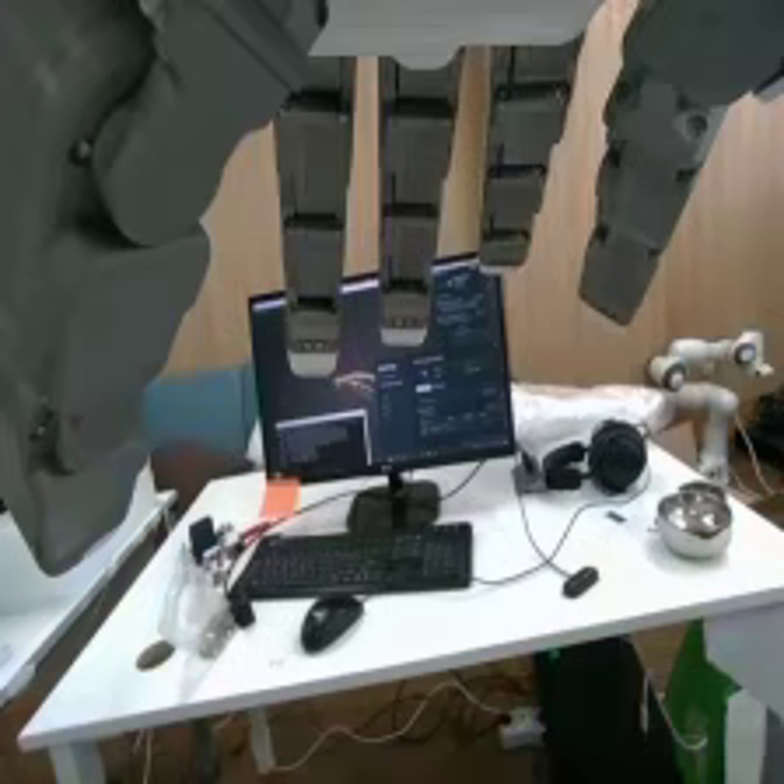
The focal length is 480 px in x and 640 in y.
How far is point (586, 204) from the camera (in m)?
2.470
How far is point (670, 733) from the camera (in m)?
0.855
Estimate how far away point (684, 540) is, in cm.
75.9
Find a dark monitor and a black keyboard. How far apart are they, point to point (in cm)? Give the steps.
Dark monitor: pixel (442, 400), depth: about 100.5 cm
Black keyboard: pixel (439, 558), depth: about 85.8 cm
Difference in the image plane: about 21.1 cm
Depth difference = 100.5 - 85.8 = 14.7 cm
Distance = sqrt(difference in the image plane^2 + depth difference^2) = sqrt(21.1^2 + 14.7^2) = 25.7 cm
